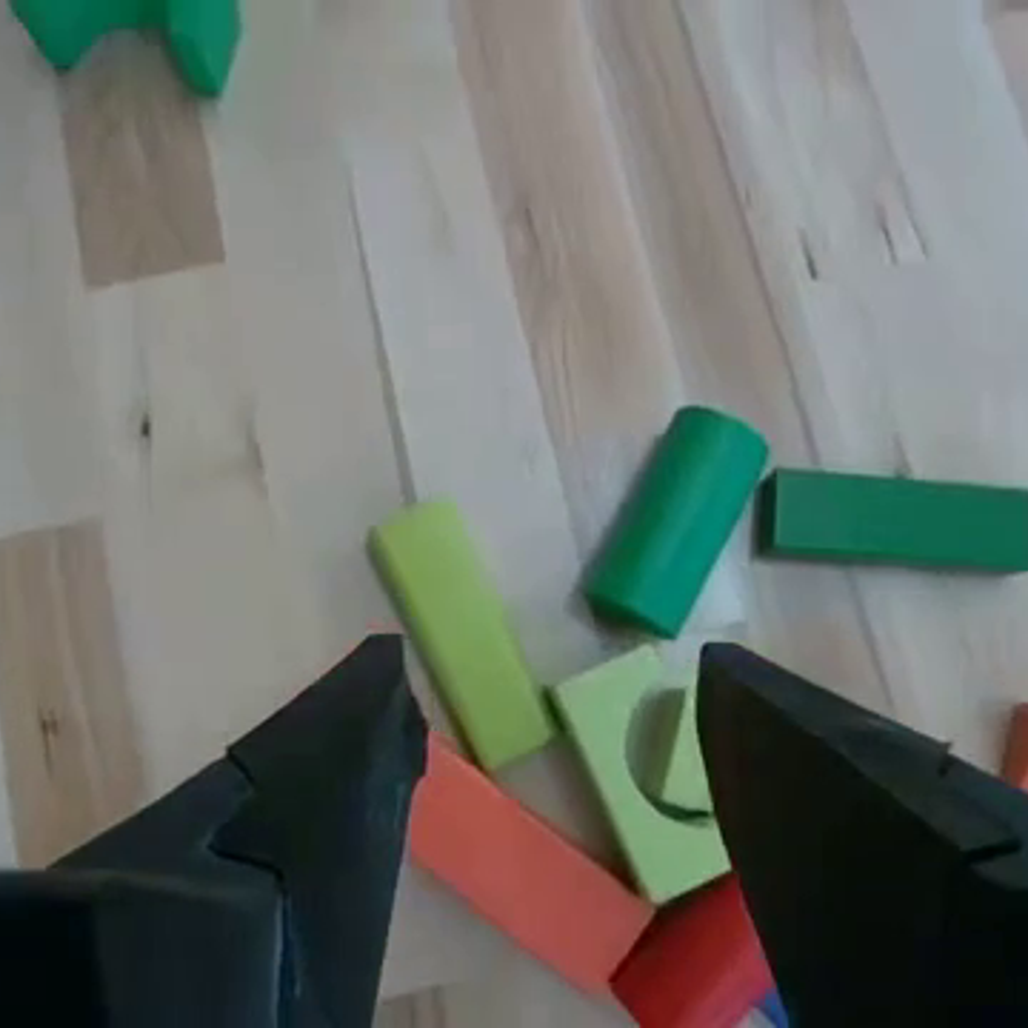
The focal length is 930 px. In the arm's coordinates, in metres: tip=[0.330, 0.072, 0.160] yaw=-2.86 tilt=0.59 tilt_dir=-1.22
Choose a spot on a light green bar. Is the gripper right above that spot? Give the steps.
Light green bar: at (464, 629)
Going straight down, the gripper lands at: (540, 707)
Offset right in the picture ≈ -0.021 m
Offset up in the picture ≈ 0.021 m
Picture right, in the arm's axes = (cos(yaw), sin(yaw)) = (cos(-2.86), sin(-2.86)) = (-0.961, -0.278)
Picture up, in the arm's axes = (-sin(yaw), cos(yaw)) = (0.278, -0.961)
Move = offset right · picture right + offset up · picture up = -0.021 · (-0.961, -0.278) + 0.021 · (0.278, -0.961) = (0.026, -0.014) m
New position = tip + move = (0.330, 0.072) + (0.026, -0.014) = (0.356, 0.058) m
Distance to move = √(0.026² + (-0.014)²) = 0.030 m
Lined up (within 0.02 m)? 0.030 ≥ 0.02, so no
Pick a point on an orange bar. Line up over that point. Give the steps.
Orange bar: at (518, 858)
Going straight down, the gripper lands at: (540, 707)
Offset right in the picture ≈ -0.006 m
Offset up in the picture ≈ -0.040 m
Picture right, in the arm's axes = (cos(yaw), sin(yaw)) = (cos(-2.86), sin(-2.86)) = (-0.961, -0.278)
Picture up, in the arm's axes = (-sin(yaw), cos(yaw)) = (0.278, -0.961)
Move = offset right · picture right + offset up · picture up = -0.006 · (-0.961, -0.278) + (-0.040) · (0.278, -0.961) = (-0.005, 0.040) m
New position = tip + move = (0.330, 0.072) + (-0.005, 0.040) = (0.325, 0.112) m
Distance to move = √((-0.005)² + 0.040²) = 0.040 m
Lined up already (within 0.02 m)? 0.040 ≥ 0.02, so no
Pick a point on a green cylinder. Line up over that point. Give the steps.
Green cylinder: at (675, 518)
Going straight down, the gripper lands at: (540, 707)
Offset right in the picture ≈ 0.036 m
Offset up in the picture ≈ 0.050 m
Picture right, in the arm's axes = (cos(yaw), sin(yaw)) = (cos(-2.86), sin(-2.86)) = (-0.961, -0.278)
Picture up, in the arm's axes = (-sin(yaw), cos(yaw)) = (0.278, -0.961)
Move = offset right · picture right + offset up · picture up = 0.036 · (-0.961, -0.278) + 0.050 · (0.278, -0.961) = (-0.021, -0.058) m
New position = tip + move = (0.330, 0.072) + (-0.021, -0.058) = (0.309, 0.014) m
Distance to move = √((-0.021)² + (-0.058)²) = 0.062 m
Lined up already (within 0.02 m)? 0.062 ≥ 0.02, so no
